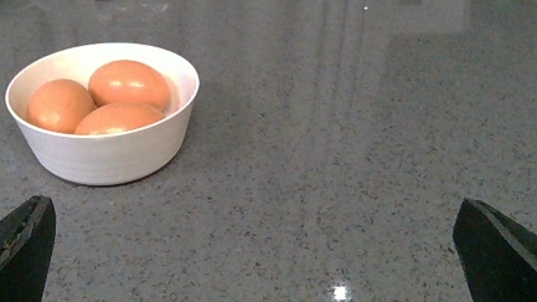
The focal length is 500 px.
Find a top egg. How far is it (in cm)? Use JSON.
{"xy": [119, 80], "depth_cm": 32.9}
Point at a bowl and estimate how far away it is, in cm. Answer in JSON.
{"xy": [127, 157], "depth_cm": 27.4}
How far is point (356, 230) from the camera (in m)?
0.265
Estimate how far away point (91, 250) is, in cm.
25.1
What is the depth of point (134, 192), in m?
0.291
